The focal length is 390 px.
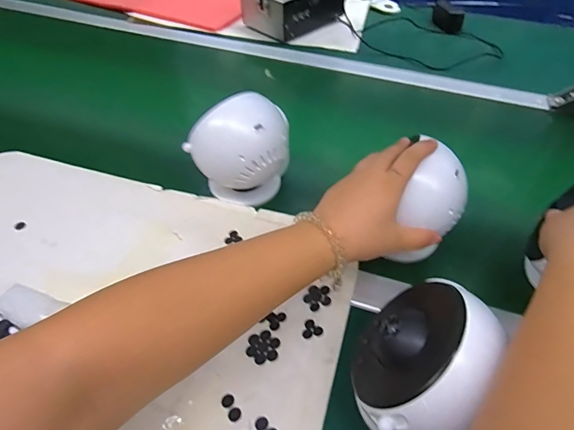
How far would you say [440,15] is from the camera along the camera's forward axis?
2.677ft

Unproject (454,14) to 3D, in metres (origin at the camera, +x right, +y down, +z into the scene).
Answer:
(0.351, -0.419, 0.780)

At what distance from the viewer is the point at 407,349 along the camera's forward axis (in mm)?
257

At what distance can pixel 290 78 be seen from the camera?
898mm

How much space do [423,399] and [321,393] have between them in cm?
11.8

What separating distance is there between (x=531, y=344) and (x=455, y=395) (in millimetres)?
50

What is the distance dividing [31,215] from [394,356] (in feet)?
1.354

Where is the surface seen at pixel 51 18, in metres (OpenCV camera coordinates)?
(-0.487, -0.410, 0.823)

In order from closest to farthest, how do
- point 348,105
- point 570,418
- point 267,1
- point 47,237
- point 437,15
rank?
point 570,418, point 47,237, point 267,1, point 437,15, point 348,105

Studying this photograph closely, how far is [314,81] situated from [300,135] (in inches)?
6.38

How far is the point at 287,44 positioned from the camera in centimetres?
75.6

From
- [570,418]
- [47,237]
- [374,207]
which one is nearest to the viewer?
[570,418]

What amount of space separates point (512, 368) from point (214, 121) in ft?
1.076

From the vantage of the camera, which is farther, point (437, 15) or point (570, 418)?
point (437, 15)

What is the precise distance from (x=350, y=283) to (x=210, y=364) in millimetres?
152

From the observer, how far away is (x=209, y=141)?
16.13 inches

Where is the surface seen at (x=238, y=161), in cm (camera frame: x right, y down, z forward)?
(-4.8, -5.6, 40.5)

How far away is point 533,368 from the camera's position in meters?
0.202

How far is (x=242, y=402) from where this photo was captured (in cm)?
32.5

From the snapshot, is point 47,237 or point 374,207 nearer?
point 374,207

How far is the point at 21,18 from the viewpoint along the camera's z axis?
820 millimetres

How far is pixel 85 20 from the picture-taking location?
83.2 cm

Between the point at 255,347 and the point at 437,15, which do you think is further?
the point at 437,15
